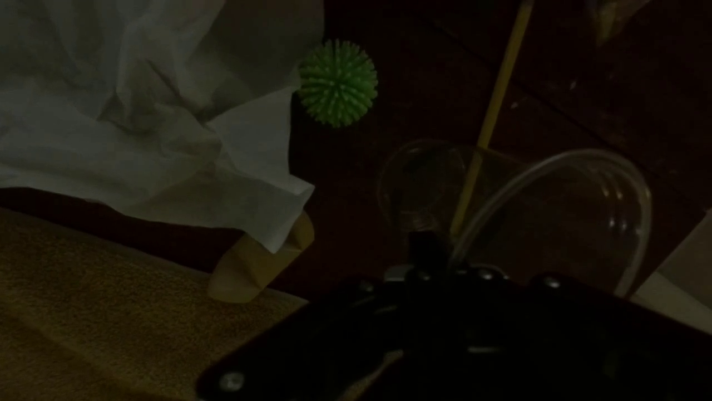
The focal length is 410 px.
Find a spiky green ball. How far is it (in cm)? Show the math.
Position in the image: (339, 83)
Edge pixels: (311, 52), (364, 115)
Size in pixels = sqrt((364 - 311)^2 + (115 - 52)^2) = 82 px
Real size: about 3.7 cm
Distance = focal length * real size / size in pixels = 410 * 3.7 / 82 = 18.5 cm
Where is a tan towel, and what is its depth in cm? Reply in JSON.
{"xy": [84, 323], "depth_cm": 23.0}
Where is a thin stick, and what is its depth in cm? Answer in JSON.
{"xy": [498, 106], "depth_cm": 23.9}
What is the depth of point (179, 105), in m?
0.181
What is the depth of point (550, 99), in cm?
24.7
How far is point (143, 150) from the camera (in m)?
0.186
